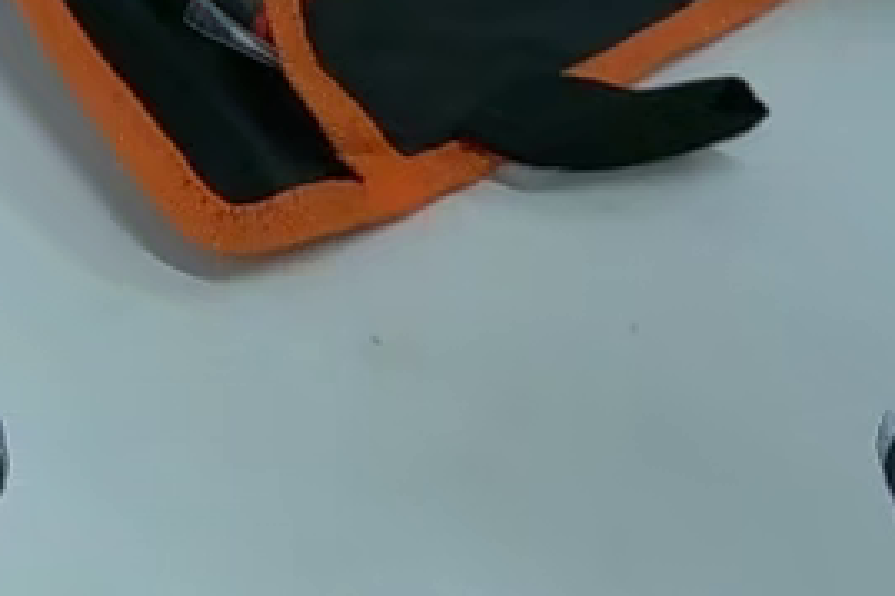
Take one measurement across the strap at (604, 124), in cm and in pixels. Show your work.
Physical span ≈ 5.4 cm
Endpoints: (467, 124), (756, 124)
Apparent span = 756 − 467 = 289 px
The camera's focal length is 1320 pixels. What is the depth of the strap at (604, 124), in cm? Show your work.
Distance from the camera = focal length × physical span / apparent span = 1320 × 5.4 / 289 = 24.7 cm
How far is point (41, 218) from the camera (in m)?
0.236
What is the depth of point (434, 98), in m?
0.258
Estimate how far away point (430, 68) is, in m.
0.264
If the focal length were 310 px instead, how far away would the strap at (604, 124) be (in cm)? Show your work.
Distance from the camera = focal length × physical span / apparent span = 310 × 5.4 / 289 = 5.8 cm
